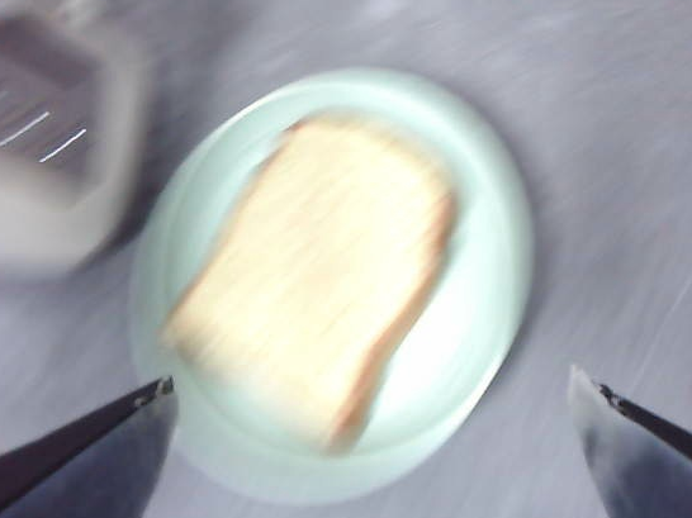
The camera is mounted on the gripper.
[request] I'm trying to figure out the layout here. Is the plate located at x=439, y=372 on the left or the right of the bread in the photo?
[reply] Right.
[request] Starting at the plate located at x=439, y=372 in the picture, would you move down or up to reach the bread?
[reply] Up.
